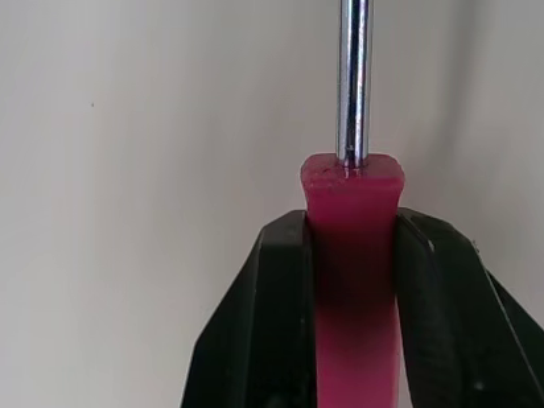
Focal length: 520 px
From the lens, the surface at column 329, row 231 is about 0.09 m away.
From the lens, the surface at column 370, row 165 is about 0.09 m away.
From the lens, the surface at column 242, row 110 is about 0.13 m away.
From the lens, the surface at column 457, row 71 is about 0.12 m away.
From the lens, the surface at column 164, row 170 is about 0.15 m away.
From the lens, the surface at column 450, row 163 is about 0.12 m away.
